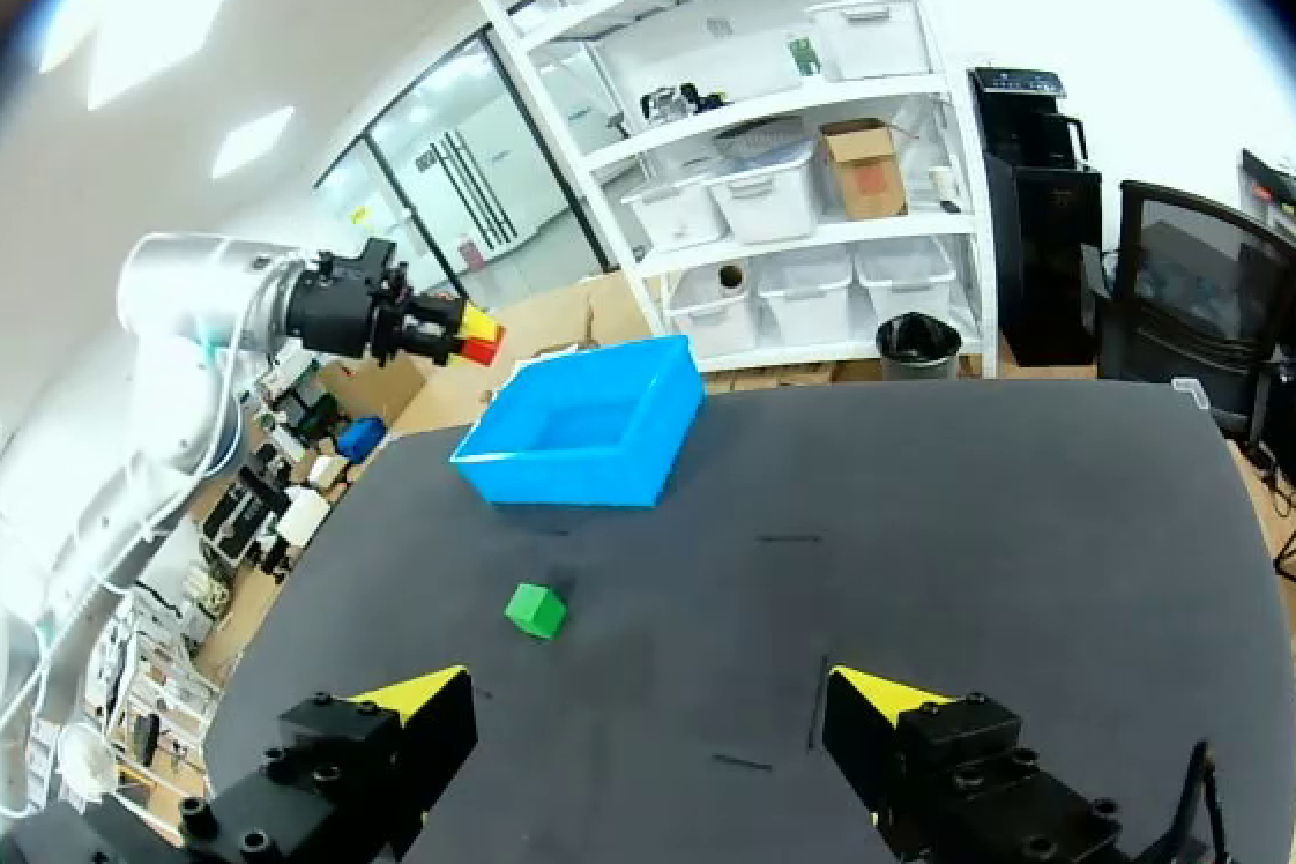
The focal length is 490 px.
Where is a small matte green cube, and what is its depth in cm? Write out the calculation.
Position in the image: (537, 606)
Endpoints: (513, 598), (563, 623)
Span in the image = √((563 − 513)² + (623 − 598)²) = 56 px
Actual span ≈ 4.3 cm
Depth = focal length × actual span / span in the image = 490 × 4.3 / 56 = 37.6 cm
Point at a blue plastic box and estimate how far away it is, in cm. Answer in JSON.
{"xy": [587, 428], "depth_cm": 54.4}
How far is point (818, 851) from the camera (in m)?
0.196
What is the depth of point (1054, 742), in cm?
17.5
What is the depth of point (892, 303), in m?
1.271
